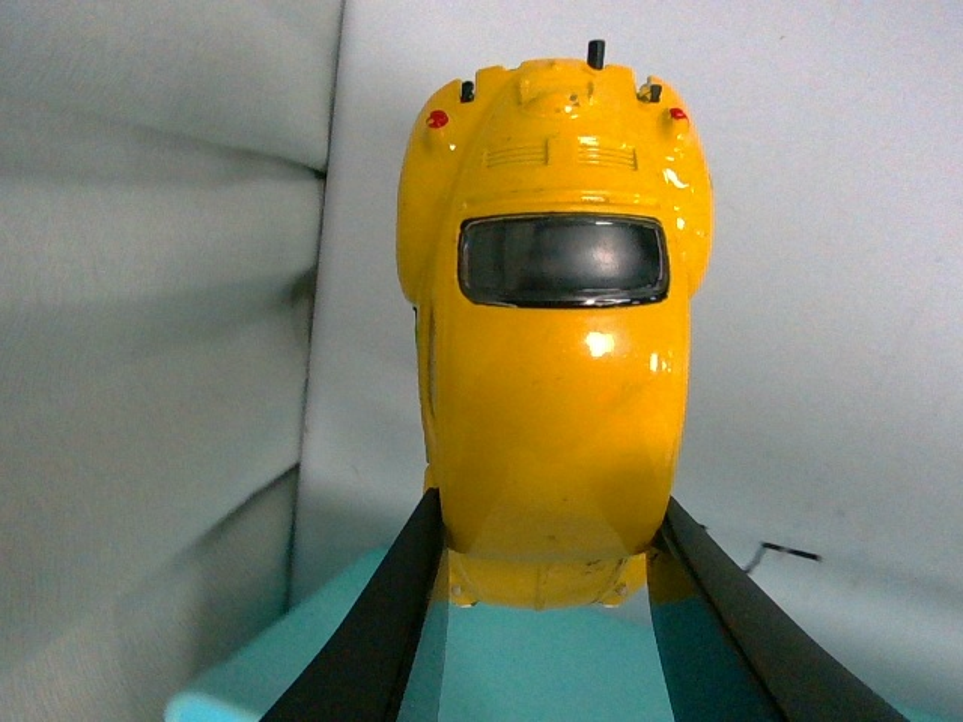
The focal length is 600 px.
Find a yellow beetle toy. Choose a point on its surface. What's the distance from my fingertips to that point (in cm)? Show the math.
Where the fingertips would meet: at (533, 496), depth ≈ 10.2 cm
Yellow beetle toy: at (557, 191), depth ≈ 7.7 cm
Forward = object depth - fingertip depth = 7.7 - 10.2 = -2.5 cm
Right of the fingertips ≈ 0.1 cm
Down from the fingertips ≈ -4.4 cm
Straight-line distance = √(forward² + right² + down²) = √((-2.5)² + 0.1² + (-4.4)²) = 5.1 cm
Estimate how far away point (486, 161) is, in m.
0.080
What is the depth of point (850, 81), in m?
0.178
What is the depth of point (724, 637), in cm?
6.9
